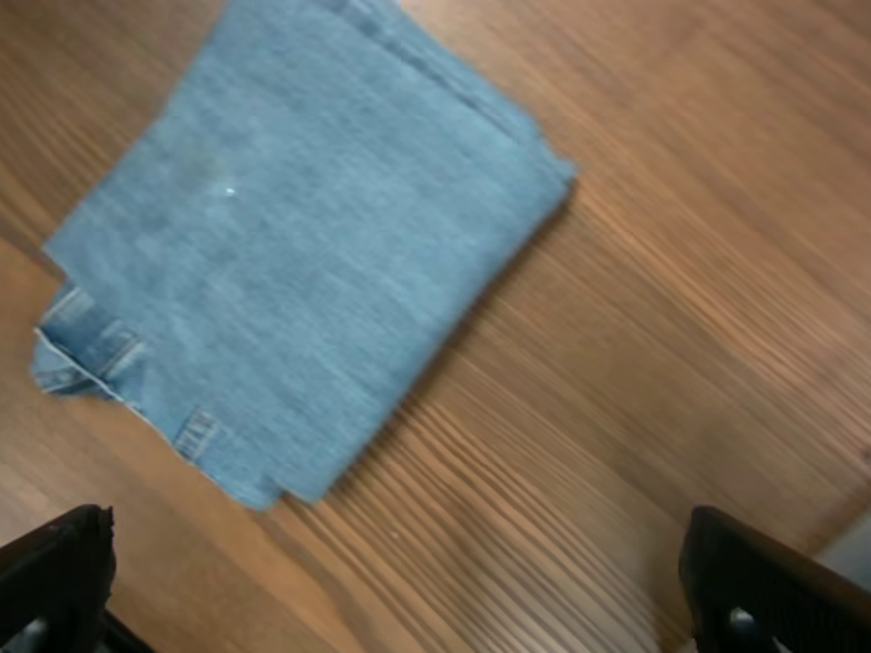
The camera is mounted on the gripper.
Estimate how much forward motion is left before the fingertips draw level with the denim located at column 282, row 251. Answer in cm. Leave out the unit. 18.0
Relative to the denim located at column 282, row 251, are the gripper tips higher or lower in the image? lower
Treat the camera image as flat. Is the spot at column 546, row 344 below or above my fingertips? above
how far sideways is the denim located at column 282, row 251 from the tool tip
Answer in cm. left: 5.3
